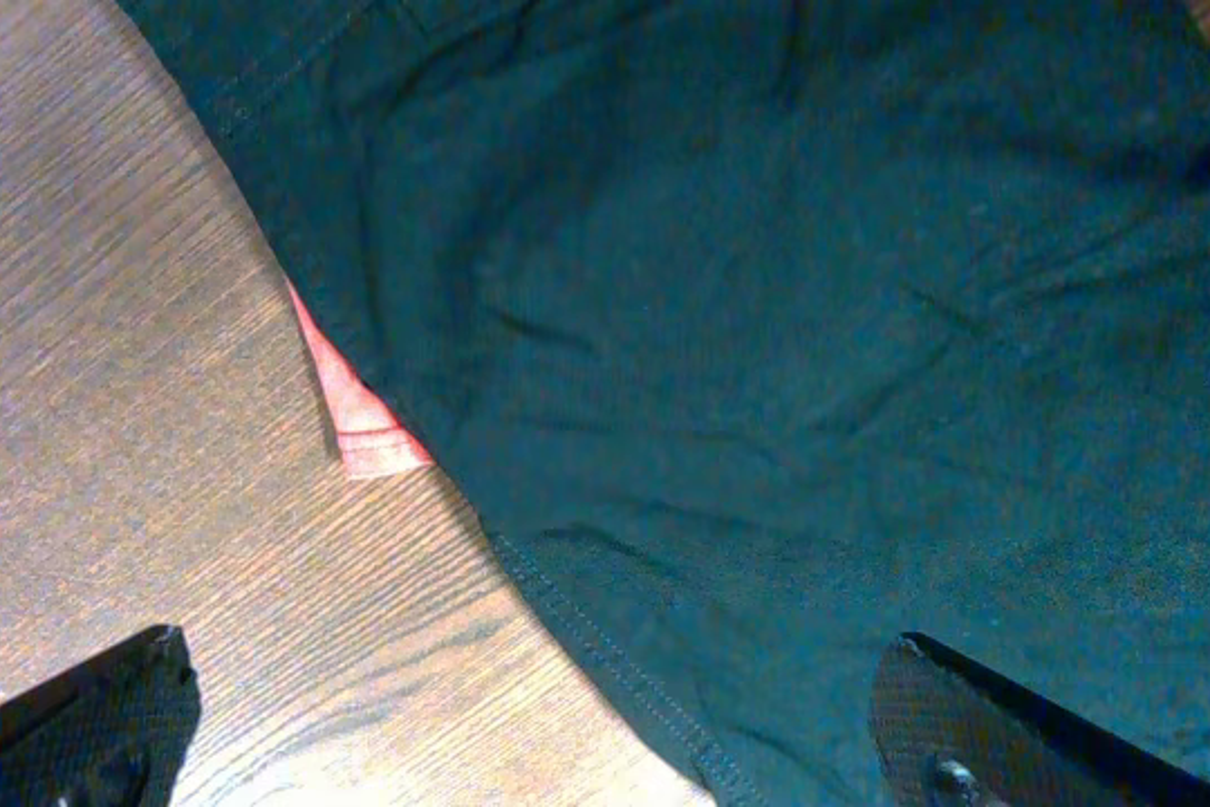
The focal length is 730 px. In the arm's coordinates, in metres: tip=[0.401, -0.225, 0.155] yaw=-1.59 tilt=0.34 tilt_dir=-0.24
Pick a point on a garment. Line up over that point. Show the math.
Garment: at (776, 270)
Going straight down, the gripper lands at: (501, 464)
Gap right in the image ≈ 0.088 m
Gap up in the image ≈ 0.064 m
Image right, in the arm's axes = (cos(yaw), sin(yaw)) = (cos(-1.59), sin(-1.59)) = (-0.019, -1.000)
Image up, in the arm's axes = (-sin(yaw), cos(yaw)) = (1.000, -0.019)
Move = gap right * image right + gap up * image up = 0.088 * (-0.019, -1.000) + 0.064 * (1.000, -0.019) = (0.062, -0.089) m
Goal = tip + move = (0.401, -0.225) + (0.062, -0.089) = (0.463, -0.314) m
Distance to move = sqrt(0.062^2 + (-0.089)^2) = 0.108 m
Lined up before the move (within 0.02 m)? 0.108 >= 0.02, so no
